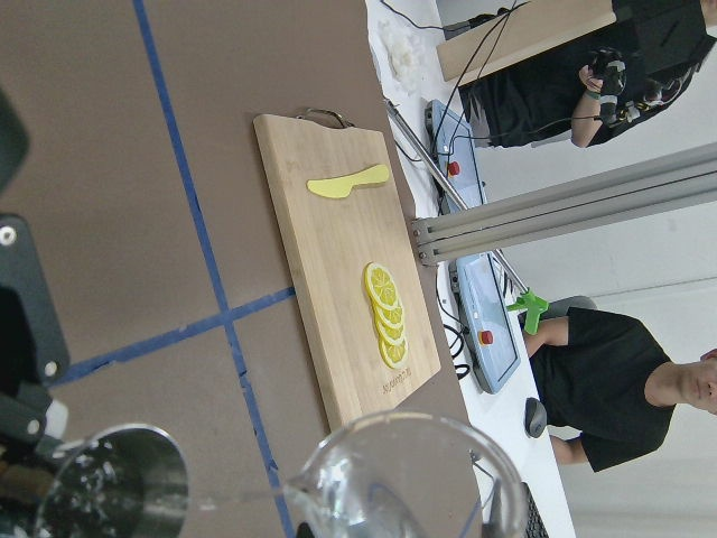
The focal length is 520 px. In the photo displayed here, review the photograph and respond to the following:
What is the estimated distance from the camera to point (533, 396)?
55.04 inches

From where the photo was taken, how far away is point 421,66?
1.18 m

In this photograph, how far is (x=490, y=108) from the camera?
5.051 feet

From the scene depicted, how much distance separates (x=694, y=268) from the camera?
2.23m

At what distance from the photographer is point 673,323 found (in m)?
2.31

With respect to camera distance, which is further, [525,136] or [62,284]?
[525,136]

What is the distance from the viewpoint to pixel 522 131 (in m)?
1.59

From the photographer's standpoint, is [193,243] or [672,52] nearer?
[193,243]

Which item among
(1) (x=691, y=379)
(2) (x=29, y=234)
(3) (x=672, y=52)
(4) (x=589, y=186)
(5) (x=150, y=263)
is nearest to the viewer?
(2) (x=29, y=234)

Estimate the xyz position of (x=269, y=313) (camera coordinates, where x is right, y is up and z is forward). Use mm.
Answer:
(-82, -42, 472)

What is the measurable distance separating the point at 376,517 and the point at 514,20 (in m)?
1.28

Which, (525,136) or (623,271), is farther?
(623,271)

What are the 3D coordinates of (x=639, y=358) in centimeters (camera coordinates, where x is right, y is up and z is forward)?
(87.4, -28.5, 162.0)

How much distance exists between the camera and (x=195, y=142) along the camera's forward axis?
1.440 ft

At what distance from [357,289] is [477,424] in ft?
2.02

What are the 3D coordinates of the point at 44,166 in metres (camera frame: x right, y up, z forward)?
(-0.201, 0.064, 0.329)

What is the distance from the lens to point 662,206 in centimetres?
57.9

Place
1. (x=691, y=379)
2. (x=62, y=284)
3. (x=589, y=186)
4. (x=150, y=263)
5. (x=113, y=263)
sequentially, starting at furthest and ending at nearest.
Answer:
1. (x=691, y=379)
2. (x=589, y=186)
3. (x=150, y=263)
4. (x=113, y=263)
5. (x=62, y=284)

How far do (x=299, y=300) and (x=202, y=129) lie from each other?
18.0 cm

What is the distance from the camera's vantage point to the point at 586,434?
173.4cm

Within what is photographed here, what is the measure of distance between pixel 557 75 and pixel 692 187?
3.327ft

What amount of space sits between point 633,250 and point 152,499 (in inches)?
99.91

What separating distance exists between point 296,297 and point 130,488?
34.1cm
